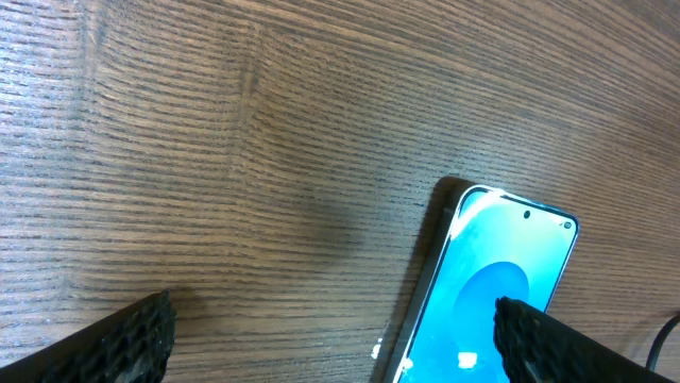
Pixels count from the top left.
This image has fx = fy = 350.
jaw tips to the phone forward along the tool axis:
4.4 cm
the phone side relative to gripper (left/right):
right
